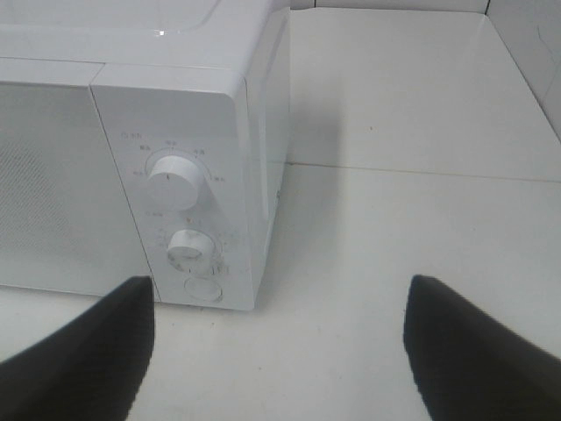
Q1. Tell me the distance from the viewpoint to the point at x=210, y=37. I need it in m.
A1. 0.326 meters

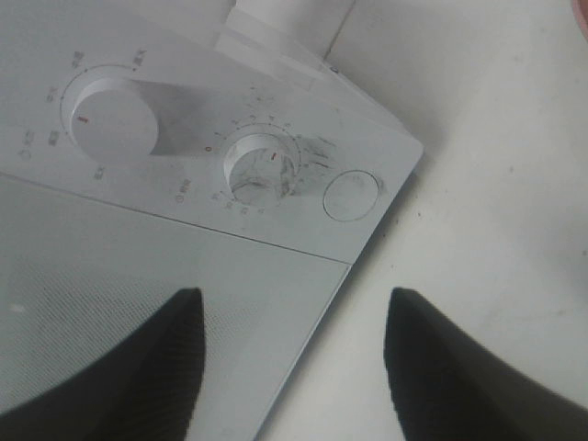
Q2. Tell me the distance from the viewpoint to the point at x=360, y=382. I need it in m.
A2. 0.298 meters

